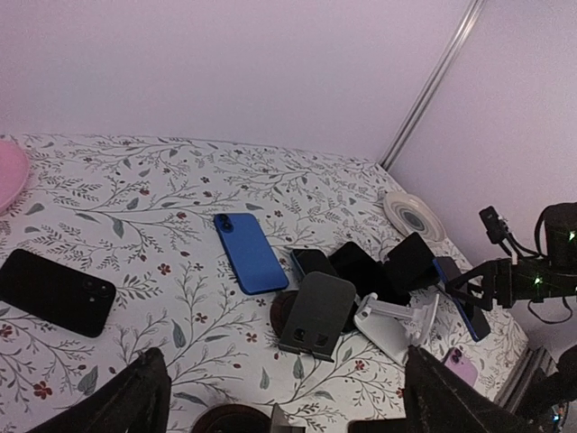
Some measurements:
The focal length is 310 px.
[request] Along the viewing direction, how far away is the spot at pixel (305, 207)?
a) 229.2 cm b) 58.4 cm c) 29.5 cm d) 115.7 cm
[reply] b
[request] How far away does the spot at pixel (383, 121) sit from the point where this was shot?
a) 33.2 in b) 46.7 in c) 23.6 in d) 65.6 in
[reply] a
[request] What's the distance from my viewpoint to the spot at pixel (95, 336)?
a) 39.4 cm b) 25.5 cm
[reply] b
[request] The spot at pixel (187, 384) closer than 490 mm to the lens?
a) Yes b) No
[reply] a
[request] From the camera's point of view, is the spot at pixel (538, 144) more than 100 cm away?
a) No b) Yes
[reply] a
